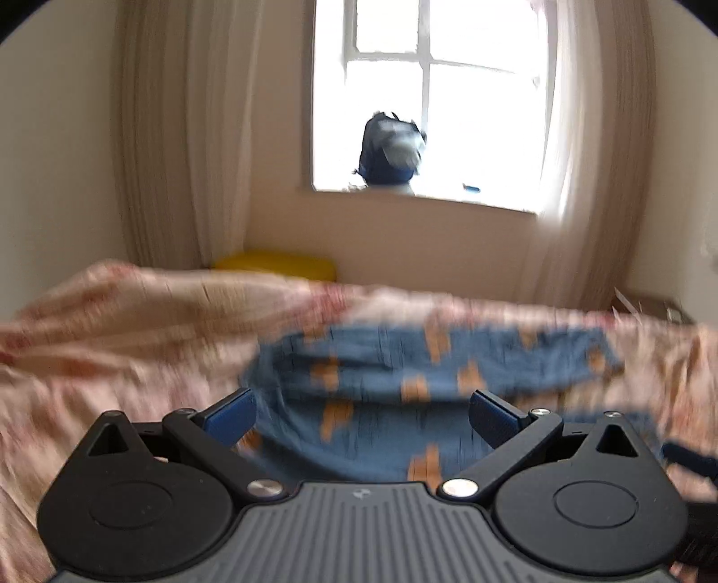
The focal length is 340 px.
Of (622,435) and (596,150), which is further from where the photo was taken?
(596,150)

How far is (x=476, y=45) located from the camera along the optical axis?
1.529 meters

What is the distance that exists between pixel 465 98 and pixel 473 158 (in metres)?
0.407

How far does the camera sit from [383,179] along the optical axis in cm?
161.7

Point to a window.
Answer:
(449, 90)

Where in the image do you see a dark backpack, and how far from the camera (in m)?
(391, 153), 1.510 m

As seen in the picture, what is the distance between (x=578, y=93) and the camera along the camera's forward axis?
3.309 feet

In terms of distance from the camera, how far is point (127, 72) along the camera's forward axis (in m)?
1.137

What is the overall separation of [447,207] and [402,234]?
261 mm

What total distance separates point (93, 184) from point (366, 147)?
5.115ft

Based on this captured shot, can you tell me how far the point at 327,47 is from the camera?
54.76 inches

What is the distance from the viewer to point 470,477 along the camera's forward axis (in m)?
0.064

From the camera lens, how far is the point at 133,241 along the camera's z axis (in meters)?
1.689

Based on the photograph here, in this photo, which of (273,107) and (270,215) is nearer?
(273,107)

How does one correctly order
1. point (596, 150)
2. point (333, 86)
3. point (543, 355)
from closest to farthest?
point (543, 355)
point (596, 150)
point (333, 86)

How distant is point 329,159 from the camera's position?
66.16 inches

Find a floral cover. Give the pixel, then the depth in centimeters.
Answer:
[135, 323], 50.3 centimeters

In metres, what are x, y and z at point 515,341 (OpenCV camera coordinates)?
(0.261, 0.054, 0.523)

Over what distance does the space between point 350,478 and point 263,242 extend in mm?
1612

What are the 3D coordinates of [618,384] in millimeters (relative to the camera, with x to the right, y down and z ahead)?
(430, 125, 425)
